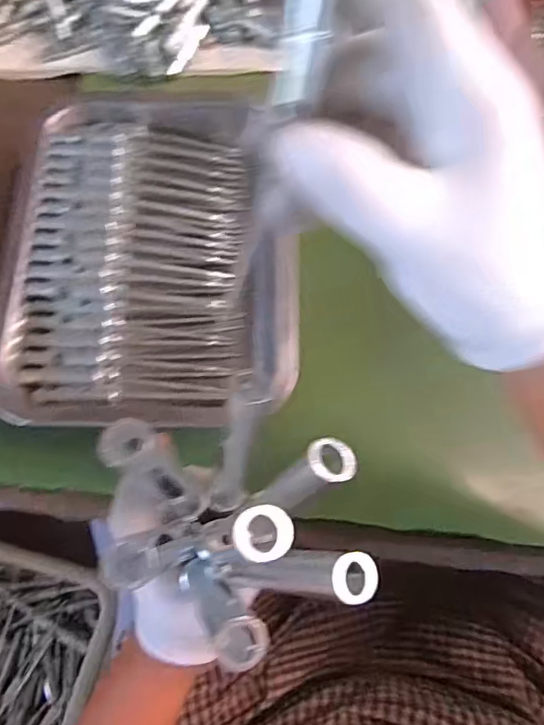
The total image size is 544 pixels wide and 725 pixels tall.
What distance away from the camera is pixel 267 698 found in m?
0.384

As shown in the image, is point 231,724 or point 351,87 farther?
point 231,724

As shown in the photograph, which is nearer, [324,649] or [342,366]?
[342,366]

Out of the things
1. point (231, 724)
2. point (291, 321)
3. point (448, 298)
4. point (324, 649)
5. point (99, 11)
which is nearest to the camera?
point (448, 298)

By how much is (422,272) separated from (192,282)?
9.16 inches

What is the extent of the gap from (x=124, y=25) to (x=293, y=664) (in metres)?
0.538

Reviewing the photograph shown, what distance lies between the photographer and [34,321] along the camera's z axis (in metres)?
0.347

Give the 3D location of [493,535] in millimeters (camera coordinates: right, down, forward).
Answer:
(138, 110, 331)

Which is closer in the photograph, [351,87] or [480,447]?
[351,87]

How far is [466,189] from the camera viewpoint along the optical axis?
167 millimetres

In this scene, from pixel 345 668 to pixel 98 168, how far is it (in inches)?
16.75

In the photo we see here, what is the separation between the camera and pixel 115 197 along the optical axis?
380 mm

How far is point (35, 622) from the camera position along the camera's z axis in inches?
27.43

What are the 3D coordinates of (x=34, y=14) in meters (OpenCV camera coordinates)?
(-0.203, -0.292, 0.478)

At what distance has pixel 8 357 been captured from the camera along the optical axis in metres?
0.332

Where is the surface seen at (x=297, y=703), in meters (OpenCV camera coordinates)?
(0.019, 0.252, 0.379)

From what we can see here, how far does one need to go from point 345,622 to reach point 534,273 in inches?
14.21

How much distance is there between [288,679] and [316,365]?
0.800ft

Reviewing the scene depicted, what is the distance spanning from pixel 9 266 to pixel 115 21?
25.0 centimetres

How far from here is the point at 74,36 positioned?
47.0cm

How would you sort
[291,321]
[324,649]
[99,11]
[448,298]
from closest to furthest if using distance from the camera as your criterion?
1. [448,298]
2. [291,321]
3. [324,649]
4. [99,11]

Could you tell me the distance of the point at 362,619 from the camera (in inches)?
17.51

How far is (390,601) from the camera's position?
0.457 meters
